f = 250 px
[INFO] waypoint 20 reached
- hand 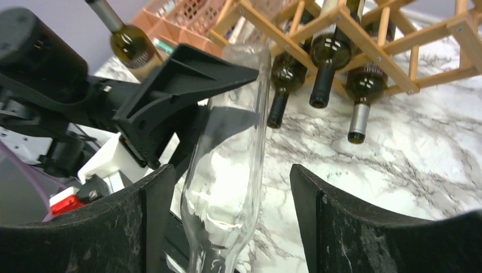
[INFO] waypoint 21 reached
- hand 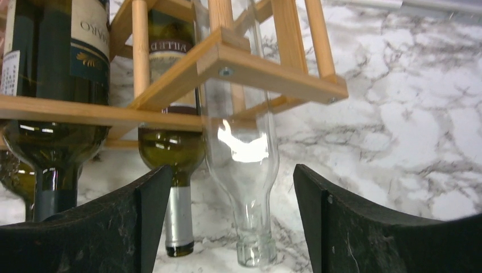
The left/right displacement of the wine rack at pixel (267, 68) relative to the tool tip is 0.7 in right.
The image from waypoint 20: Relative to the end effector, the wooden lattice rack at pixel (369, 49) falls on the right.
